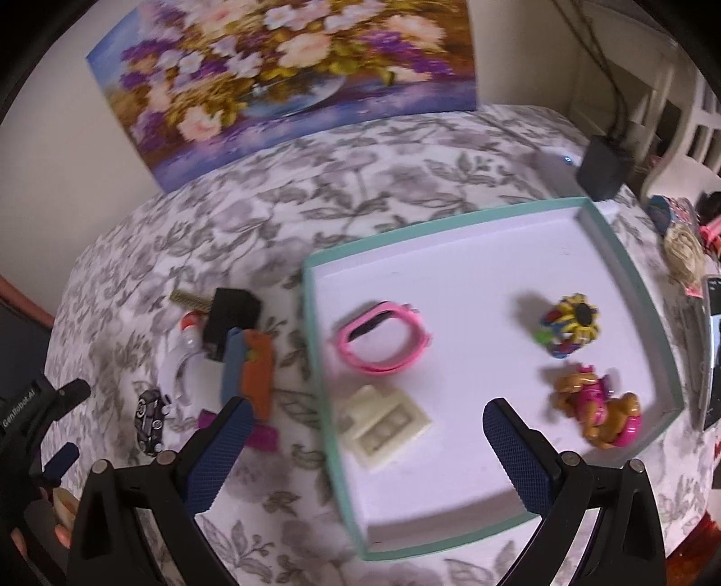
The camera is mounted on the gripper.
Q: Has the yellow flower toy at pixel x=571, y=325 got more than 27 cm of space between it and the camera? Return a boolean.
A: False
Q: I'd like to know the distance between the spot at pixel x=417, y=432 and the yellow flower toy at pixel x=571, y=325. Use centimeters.
A: 12.5
Q: In the actual world, the spot at pixel x=358, y=193 is how far from the spot at pixel x=499, y=235 in centimeters?
A: 15.8
Q: which one closer to camera, the spot at pixel x=499, y=235 or the spot at pixel x=417, y=432?
A: spot at pixel x=417, y=432
Q: I'd like the distance from the camera to the spot at pixel x=596, y=271. Use centimeters.
A: 19.8
Q: I'm trying to figure out how much farther back the spot at pixel x=179, y=335 is than the spot at pixel x=201, y=374. Any idea in centimeters?
A: 5.6
